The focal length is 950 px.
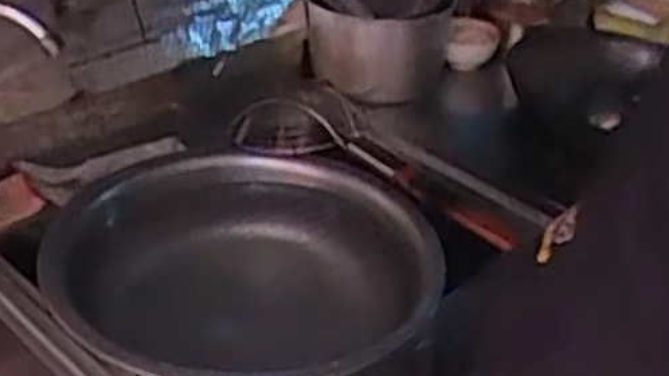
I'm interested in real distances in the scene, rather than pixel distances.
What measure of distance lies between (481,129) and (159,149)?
622mm

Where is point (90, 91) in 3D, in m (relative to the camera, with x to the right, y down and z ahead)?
(-0.315, -0.124, 1.228)

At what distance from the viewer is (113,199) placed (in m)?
1.195

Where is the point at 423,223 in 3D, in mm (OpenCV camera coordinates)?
(113, 45, 1203)

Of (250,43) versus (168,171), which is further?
(250,43)

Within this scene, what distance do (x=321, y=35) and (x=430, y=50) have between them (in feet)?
0.602

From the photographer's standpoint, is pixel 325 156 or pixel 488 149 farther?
pixel 488 149

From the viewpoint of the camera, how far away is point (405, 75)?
1498mm

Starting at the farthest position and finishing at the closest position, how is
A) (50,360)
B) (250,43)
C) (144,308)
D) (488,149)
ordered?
(488,149), (250,43), (144,308), (50,360)

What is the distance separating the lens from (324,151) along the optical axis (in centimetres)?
127.1

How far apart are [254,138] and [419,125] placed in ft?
1.243

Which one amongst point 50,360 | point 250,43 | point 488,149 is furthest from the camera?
point 488,149

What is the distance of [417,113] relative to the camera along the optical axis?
1557mm

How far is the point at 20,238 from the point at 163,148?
0.238m

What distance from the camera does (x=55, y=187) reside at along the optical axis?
1161mm

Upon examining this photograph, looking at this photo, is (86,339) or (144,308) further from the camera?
(144,308)

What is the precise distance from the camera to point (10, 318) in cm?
95.5

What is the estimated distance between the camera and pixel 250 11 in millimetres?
1431

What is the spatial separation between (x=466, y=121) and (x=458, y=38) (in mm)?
149

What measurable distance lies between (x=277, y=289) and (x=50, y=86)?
379mm

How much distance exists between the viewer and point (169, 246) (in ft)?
3.901

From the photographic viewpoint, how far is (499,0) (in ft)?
5.773

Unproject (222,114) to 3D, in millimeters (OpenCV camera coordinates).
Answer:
(-165, -108, 1393)
